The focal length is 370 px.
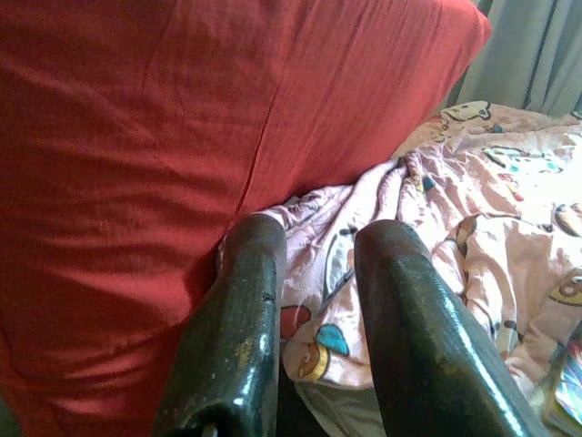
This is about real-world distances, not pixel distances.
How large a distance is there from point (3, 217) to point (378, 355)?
29.7 cm

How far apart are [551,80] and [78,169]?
168.9cm

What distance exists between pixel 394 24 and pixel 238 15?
26.4 centimetres

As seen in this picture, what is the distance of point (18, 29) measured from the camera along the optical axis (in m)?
0.21

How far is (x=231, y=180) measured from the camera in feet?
1.37

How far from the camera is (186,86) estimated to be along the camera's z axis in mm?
291

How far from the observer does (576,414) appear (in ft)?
1.41

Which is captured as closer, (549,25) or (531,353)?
(531,353)

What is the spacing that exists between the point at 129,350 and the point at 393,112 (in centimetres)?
57.0

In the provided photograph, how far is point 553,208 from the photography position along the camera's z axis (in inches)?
32.39

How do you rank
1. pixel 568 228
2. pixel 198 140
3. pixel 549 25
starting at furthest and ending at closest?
pixel 549 25, pixel 568 228, pixel 198 140

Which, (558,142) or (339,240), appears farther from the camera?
(558,142)

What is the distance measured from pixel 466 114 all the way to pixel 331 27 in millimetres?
1062

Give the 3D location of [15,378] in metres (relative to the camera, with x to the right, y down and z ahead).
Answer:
(-0.303, 0.177, 0.399)

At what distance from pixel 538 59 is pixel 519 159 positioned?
2.053 feet

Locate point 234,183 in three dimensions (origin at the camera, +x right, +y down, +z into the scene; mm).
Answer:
(-67, -39, 426)

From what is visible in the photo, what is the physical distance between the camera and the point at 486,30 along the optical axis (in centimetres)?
75.3

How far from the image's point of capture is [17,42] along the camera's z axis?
211 mm

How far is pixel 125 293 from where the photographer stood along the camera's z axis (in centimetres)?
38.8

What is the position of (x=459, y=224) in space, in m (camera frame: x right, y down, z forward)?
(0.313, 0.013, 0.671)

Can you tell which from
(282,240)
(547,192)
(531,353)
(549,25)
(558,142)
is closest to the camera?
(282,240)

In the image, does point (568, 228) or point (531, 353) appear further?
point (568, 228)

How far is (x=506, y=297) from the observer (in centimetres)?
51.7
